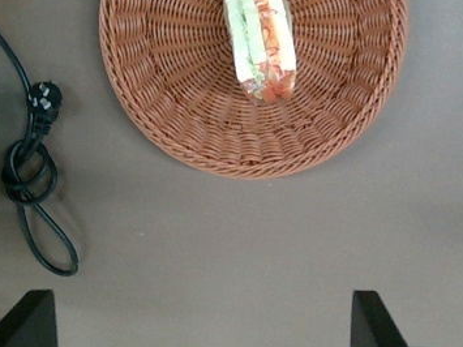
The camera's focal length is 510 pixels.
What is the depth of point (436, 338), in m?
0.62
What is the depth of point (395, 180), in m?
0.57
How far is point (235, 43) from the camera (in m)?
0.43
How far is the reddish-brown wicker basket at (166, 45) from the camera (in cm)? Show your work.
Real size ≈ 29.0 cm
Opposite edges: (99, 20), (406, 20)
Apparent size = 406 - 99 = 307 px
Distance = focal length · real size / apparent size = 510 · 29.0 / 307 = 48.2 cm
